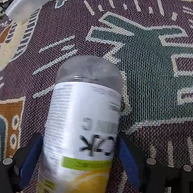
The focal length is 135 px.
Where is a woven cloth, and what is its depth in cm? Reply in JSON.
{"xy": [152, 72], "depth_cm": 13.4}
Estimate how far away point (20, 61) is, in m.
0.219
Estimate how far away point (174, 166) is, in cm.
10.0
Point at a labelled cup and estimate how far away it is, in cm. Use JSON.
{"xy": [82, 135], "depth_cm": 8.5}
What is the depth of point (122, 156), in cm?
9.0
